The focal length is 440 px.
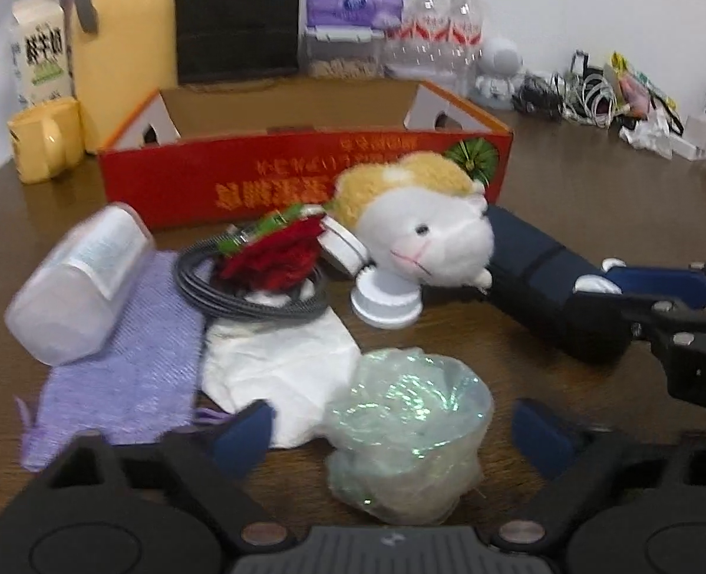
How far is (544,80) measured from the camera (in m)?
0.692

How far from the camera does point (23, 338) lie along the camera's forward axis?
0.614 ft

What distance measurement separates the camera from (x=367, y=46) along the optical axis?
1.824ft

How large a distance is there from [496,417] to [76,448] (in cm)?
17.5

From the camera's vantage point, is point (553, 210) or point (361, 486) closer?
point (361, 486)

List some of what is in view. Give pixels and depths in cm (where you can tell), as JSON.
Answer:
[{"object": "purple pouch", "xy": [127, 374], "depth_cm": 19.1}, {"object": "crumpled iridescent plastic wrap", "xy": [409, 433], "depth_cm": 12.6}, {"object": "white cloth pouch", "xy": [280, 362], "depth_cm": 20.3}, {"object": "plush hamster", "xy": [427, 233], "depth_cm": 21.7}, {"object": "cap", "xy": [386, 299], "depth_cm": 23.6}, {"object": "clear container", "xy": [74, 291]}]

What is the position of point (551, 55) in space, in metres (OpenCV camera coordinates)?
(0.387, -0.471, 0.731)

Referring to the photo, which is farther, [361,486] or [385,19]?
[385,19]

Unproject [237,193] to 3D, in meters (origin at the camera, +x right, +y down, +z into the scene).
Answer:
(-0.085, -0.068, 0.310)

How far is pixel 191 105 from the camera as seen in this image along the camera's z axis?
0.459 m

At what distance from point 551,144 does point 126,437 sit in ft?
1.999

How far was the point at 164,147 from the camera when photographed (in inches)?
10.77

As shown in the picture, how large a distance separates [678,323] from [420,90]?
458 mm

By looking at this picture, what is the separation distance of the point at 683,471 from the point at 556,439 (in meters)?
0.043

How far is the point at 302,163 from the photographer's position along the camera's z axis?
1.007 ft

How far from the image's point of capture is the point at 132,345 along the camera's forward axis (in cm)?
20.2

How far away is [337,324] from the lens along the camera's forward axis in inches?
9.15

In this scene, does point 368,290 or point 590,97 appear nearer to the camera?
point 368,290
